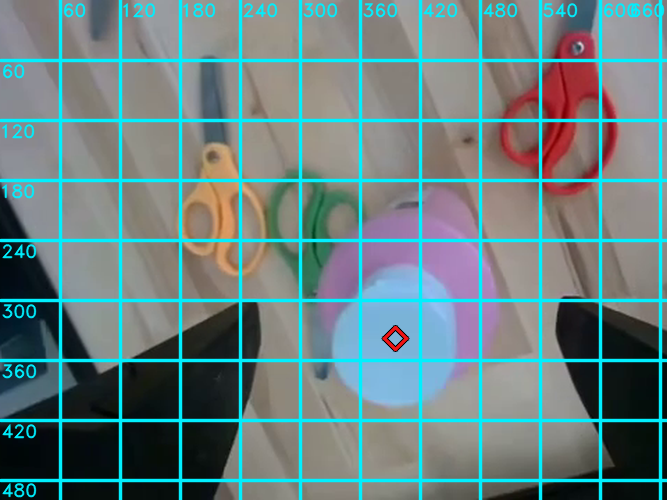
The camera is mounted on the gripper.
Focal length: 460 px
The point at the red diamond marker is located 1.1 cm from the end effector's fingertips.
